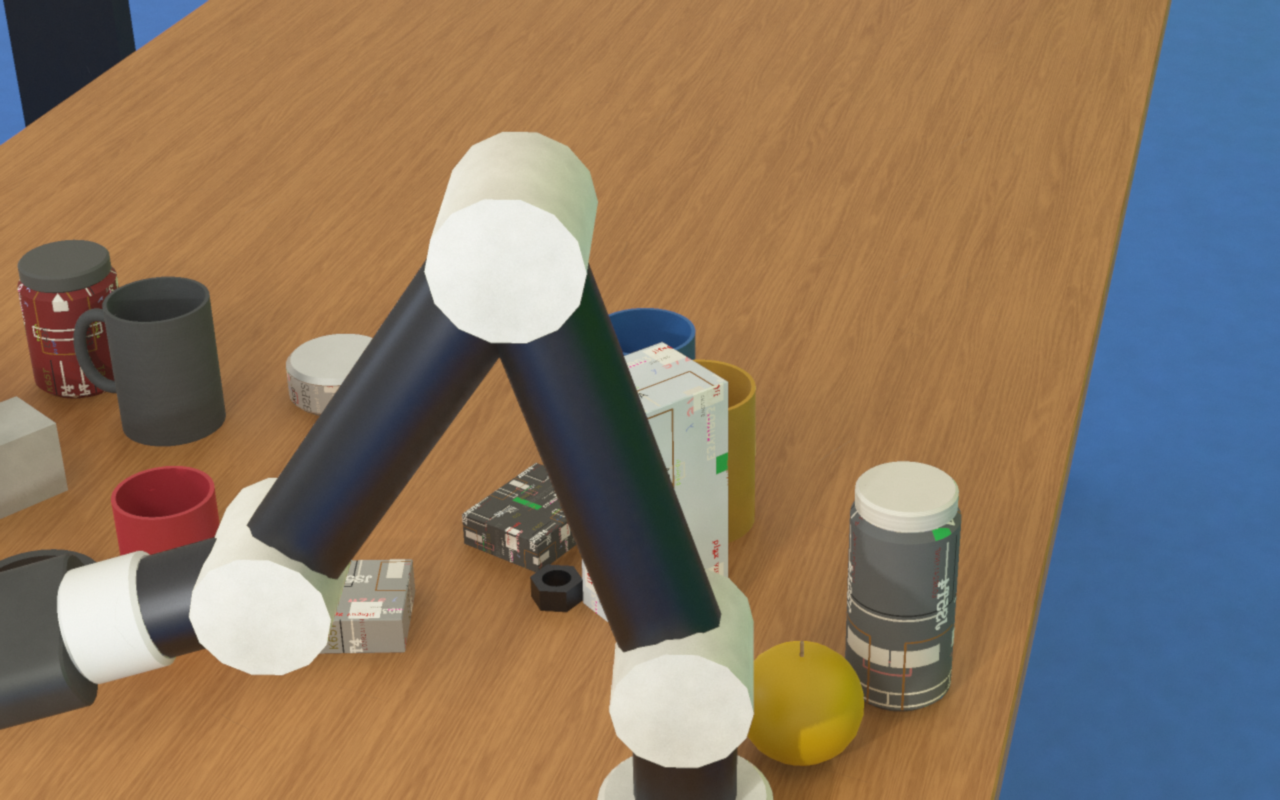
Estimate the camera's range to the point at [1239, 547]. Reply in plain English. From where the picture was taken, the point at [1239, 547] is about 2.99 meters away.
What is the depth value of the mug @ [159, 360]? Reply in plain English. The estimated depth of the mug @ [159, 360] from the camera is 1.59 meters.
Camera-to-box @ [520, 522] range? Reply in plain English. From the viewpoint of this photo, the box @ [520, 522] is 1.48 meters away.
